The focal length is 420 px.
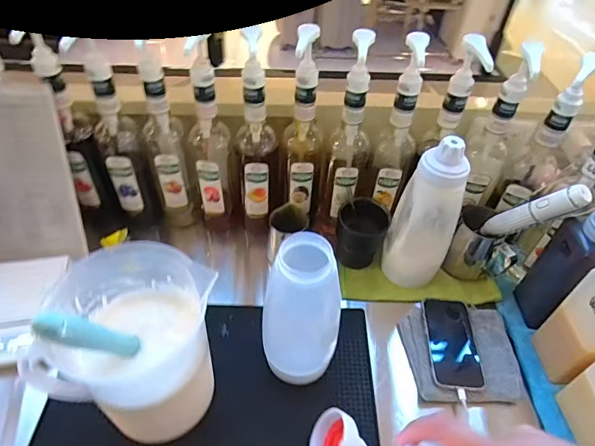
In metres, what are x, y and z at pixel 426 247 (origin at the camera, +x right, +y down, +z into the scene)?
(0.205, 0.039, 0.666)

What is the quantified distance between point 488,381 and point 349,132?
1.385 ft

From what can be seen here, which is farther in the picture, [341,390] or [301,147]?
[301,147]

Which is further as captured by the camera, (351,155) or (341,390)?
(351,155)

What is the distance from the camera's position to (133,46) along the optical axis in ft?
1.943

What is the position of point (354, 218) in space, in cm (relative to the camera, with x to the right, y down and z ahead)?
(9.7, -0.7, 71.2)

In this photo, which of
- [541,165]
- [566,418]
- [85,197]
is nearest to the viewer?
[566,418]

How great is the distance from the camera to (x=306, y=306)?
482 millimetres

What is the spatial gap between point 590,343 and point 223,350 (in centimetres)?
50.1

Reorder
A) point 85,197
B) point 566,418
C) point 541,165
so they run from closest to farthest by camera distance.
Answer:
point 566,418 < point 541,165 < point 85,197

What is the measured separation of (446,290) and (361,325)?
0.558 feet

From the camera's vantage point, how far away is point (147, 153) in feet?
2.336

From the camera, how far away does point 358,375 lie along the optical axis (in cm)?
61.9

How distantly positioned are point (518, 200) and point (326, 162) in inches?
12.55

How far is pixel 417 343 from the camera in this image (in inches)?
25.26

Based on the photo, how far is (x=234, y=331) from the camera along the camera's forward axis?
663 mm

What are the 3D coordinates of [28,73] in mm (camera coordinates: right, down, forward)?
(-389, -216, 608)

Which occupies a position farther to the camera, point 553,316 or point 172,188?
point 172,188

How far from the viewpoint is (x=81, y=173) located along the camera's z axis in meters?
0.708

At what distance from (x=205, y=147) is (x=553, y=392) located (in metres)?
0.635

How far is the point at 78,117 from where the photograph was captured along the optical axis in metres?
0.669

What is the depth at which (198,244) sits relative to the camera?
2.750 feet

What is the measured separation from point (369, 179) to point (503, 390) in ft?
1.233
